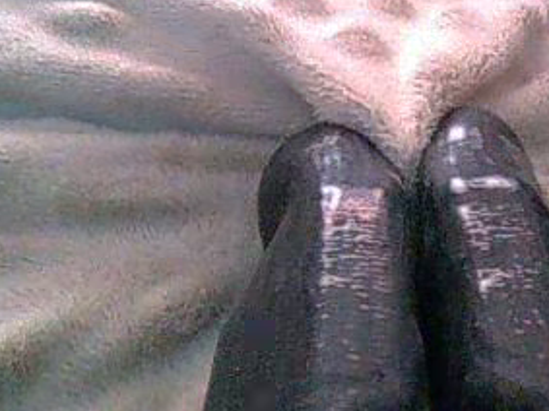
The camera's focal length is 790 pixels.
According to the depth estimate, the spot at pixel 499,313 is 0.06 meters from the camera.
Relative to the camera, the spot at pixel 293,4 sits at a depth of 0.12 meters.
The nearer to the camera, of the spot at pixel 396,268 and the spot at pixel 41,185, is the spot at pixel 396,268.
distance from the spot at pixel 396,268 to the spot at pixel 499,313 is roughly 0.01 meters
